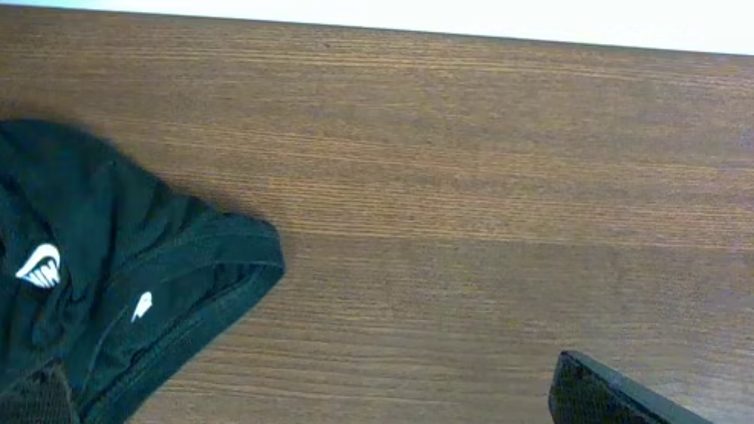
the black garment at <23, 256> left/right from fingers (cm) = left: 16.8
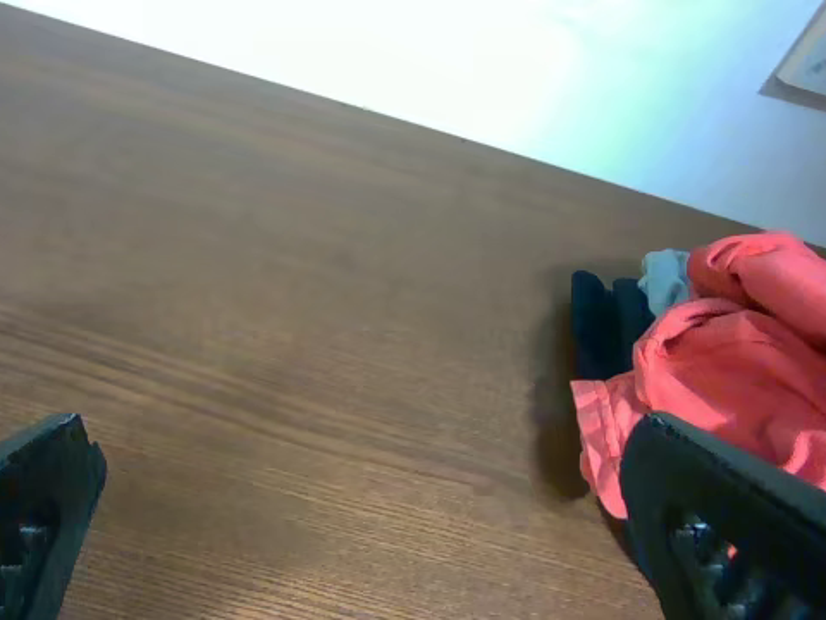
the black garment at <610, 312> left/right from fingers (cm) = right: 17.1
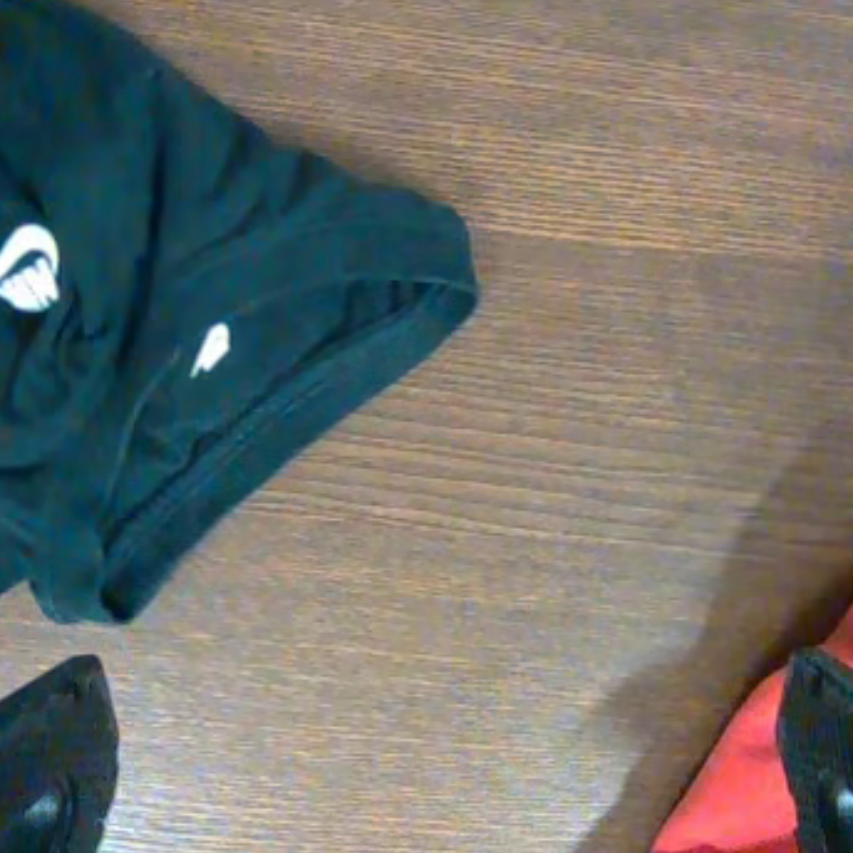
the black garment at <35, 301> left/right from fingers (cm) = left: 13.2
